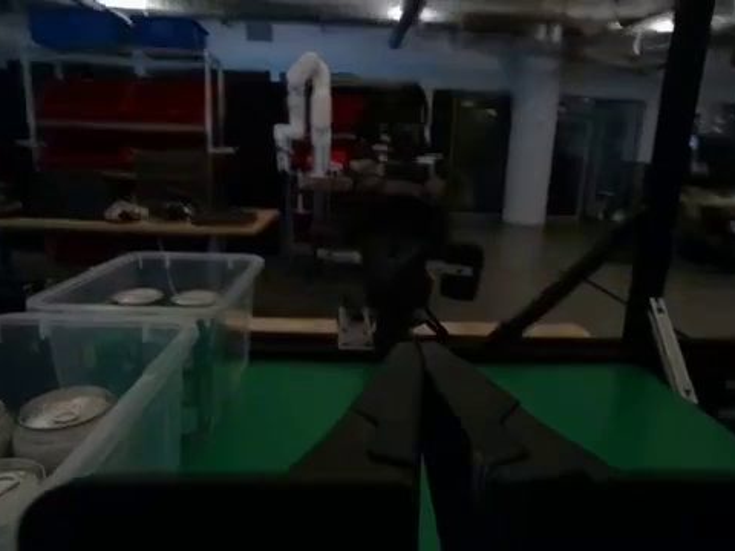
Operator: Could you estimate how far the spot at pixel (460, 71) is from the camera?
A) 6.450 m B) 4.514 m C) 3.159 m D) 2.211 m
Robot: B
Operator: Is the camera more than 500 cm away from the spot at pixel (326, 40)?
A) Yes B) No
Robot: B
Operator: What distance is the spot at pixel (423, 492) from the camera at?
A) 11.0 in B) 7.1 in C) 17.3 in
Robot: C
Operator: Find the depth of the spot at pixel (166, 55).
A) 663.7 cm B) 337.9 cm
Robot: B
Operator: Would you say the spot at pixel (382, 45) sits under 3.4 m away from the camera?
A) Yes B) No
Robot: B
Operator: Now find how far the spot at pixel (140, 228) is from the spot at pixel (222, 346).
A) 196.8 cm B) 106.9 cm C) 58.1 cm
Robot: A
